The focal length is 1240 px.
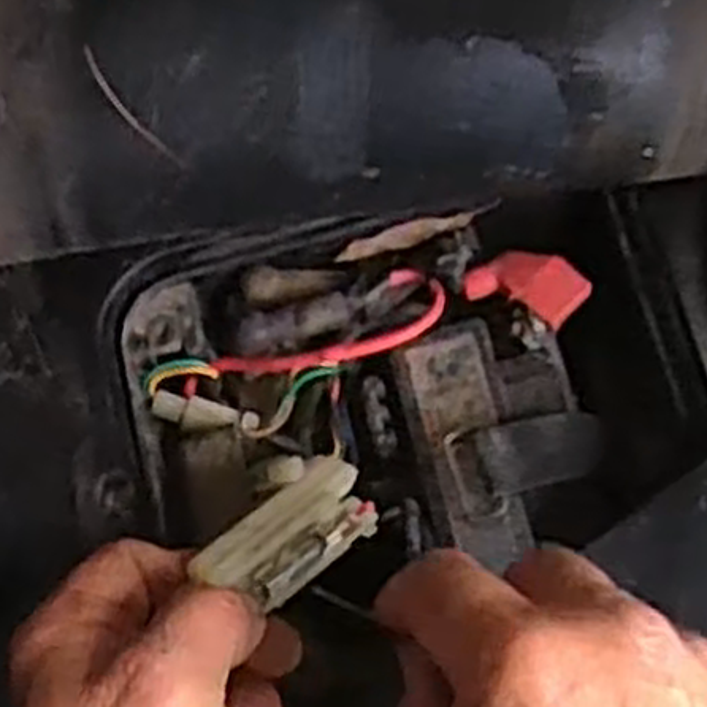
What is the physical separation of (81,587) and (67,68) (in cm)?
15.6

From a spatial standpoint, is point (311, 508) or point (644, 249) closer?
point (311, 508)

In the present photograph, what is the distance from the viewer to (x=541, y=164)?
15.26 inches

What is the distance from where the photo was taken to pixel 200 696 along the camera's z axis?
0.303 metres

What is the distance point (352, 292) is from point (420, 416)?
0.053 metres

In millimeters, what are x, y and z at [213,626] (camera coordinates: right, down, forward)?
(-36, 71, 316)

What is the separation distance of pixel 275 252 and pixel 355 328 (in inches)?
1.61

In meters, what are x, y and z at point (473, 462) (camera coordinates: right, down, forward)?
(0.040, 0.037, 0.420)

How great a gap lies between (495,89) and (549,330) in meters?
0.100

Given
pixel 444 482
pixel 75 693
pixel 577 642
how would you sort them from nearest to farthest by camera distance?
pixel 577 642, pixel 75 693, pixel 444 482

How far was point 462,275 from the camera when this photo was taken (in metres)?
0.448

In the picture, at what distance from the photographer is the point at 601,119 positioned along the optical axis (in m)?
0.377

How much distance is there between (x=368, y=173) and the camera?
1.272ft

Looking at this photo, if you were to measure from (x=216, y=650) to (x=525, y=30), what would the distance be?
7.62 inches

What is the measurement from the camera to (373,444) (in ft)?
1.452

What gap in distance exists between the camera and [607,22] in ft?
1.198

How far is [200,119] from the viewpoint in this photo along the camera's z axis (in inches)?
14.93

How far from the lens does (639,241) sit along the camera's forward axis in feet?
1.452

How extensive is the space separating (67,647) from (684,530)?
18.4 cm

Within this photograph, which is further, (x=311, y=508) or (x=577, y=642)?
(x=311, y=508)

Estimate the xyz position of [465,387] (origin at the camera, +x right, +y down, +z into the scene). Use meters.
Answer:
(0.039, 0.012, 0.438)

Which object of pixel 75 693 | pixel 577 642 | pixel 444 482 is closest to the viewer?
pixel 577 642

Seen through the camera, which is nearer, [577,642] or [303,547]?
[577,642]
